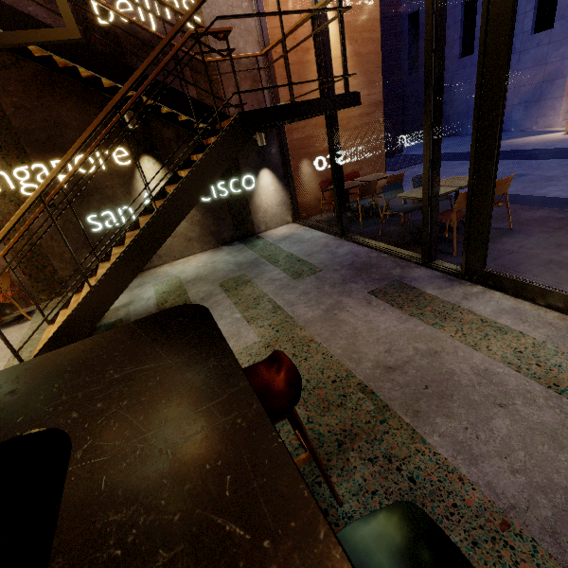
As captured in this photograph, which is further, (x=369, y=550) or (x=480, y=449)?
(x=480, y=449)

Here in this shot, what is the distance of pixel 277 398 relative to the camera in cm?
141

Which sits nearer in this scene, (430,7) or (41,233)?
(430,7)

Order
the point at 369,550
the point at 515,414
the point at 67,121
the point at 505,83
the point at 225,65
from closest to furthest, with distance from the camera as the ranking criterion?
the point at 369,550
the point at 515,414
the point at 505,83
the point at 67,121
the point at 225,65

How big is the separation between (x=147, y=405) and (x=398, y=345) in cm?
240

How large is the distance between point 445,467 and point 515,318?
5.97 ft

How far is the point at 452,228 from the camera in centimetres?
522

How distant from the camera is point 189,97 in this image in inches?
172

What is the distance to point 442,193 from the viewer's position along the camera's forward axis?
4453 mm

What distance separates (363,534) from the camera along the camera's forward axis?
878mm

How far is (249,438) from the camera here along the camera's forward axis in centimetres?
91

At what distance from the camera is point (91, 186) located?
5600 mm

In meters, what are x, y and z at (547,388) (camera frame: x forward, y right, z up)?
(2.17, 1.92, -0.76)

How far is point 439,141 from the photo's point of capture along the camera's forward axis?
3.52m

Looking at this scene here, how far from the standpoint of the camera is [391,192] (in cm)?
536

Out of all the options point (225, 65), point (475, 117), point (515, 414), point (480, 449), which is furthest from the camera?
point (225, 65)

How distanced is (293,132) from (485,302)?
5.47m

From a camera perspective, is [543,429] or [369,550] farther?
[543,429]

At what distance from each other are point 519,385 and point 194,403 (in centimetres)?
241

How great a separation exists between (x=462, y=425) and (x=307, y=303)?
2214mm

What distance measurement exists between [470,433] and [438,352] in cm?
81

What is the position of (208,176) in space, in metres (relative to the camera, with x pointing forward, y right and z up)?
(3.67, -0.90, 1.28)

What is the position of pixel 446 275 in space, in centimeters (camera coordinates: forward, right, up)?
(388, 209, 11)
